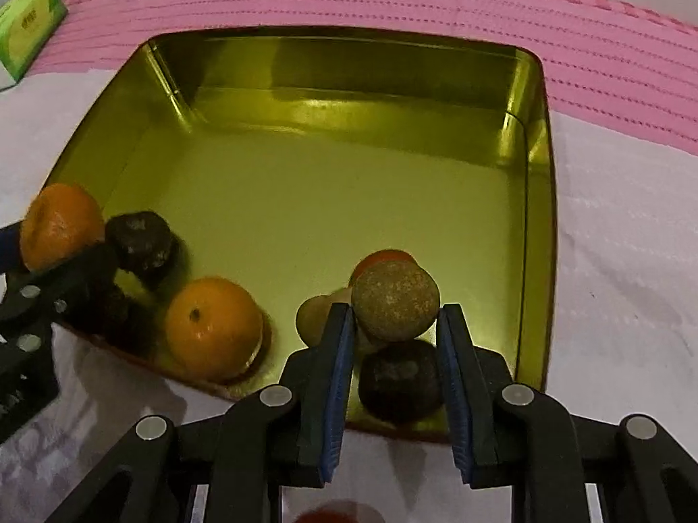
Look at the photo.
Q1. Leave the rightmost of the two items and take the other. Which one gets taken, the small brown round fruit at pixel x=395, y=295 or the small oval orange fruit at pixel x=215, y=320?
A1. the small oval orange fruit

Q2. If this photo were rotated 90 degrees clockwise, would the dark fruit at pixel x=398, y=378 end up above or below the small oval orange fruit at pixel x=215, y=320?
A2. below

